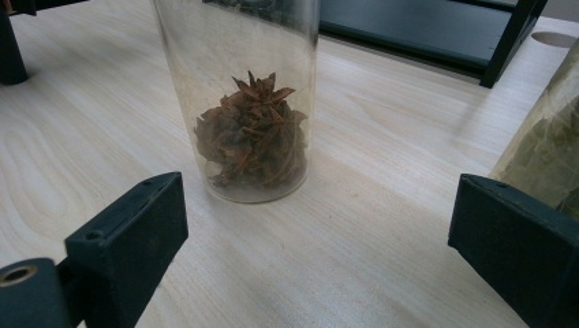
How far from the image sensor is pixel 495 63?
234 mm

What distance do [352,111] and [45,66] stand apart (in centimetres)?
28.6

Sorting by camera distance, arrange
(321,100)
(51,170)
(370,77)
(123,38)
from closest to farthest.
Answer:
(51,170), (321,100), (370,77), (123,38)

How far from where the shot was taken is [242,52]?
0.108 metres

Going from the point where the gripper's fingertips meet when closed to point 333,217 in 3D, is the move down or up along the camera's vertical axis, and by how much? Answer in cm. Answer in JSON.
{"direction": "down", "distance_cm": 1.9}

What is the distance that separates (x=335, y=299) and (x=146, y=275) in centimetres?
8.1

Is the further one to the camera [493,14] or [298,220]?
[493,14]

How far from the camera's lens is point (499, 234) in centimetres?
7.6

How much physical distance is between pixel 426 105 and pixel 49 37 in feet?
1.297

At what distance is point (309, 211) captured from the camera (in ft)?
0.510

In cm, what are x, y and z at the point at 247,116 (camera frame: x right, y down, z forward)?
(-1.7, -2.0, 12.5)

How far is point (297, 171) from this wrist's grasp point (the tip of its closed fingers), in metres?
0.045

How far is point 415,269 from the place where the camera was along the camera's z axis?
0.132 metres

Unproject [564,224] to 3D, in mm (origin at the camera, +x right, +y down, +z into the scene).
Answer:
(60, 13, 64)

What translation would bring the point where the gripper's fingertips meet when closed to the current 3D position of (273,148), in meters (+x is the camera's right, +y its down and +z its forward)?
(-0.016, -0.016, 0.025)

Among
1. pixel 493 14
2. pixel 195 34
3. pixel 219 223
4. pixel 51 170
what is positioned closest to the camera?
pixel 195 34

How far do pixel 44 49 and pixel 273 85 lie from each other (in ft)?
1.043

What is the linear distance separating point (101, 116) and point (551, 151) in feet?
0.849

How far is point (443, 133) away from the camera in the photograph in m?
0.203

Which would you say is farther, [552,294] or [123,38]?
[123,38]

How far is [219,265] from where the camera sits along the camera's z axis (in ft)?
0.439

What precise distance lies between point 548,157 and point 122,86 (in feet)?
0.921

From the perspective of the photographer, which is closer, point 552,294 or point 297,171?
point 552,294

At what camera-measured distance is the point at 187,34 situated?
105 mm

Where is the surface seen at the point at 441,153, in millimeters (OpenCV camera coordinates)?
(98, -7, 188)

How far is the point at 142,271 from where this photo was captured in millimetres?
69

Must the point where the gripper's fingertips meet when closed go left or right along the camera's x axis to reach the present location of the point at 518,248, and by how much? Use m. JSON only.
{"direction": "right", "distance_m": 0.046}
